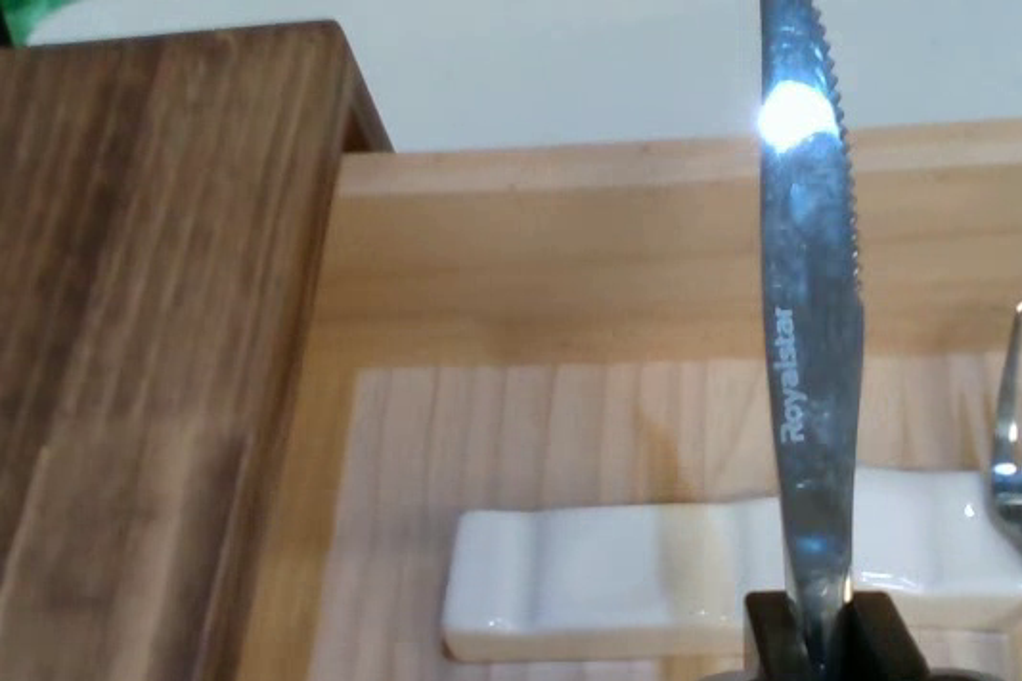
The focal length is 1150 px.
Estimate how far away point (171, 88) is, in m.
0.316
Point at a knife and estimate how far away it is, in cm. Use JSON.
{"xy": [810, 253], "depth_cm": 17.0}
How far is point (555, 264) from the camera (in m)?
0.342
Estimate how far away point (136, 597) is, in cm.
24.4
